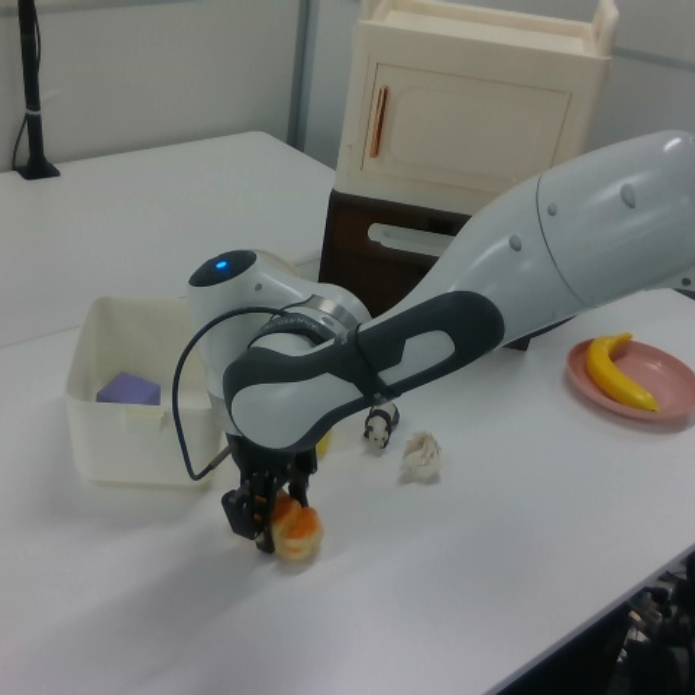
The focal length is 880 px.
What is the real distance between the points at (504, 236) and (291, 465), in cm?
41.7
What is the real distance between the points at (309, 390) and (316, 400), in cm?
1.0
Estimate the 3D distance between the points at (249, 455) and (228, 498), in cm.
5.6
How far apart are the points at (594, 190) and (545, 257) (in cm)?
5.5
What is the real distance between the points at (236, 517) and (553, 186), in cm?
49.0
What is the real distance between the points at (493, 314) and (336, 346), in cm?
12.4
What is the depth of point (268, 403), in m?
0.724
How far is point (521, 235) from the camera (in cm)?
63.1
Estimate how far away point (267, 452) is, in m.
0.909
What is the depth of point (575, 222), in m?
0.607
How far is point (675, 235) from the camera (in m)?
0.582
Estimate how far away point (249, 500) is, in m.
0.969
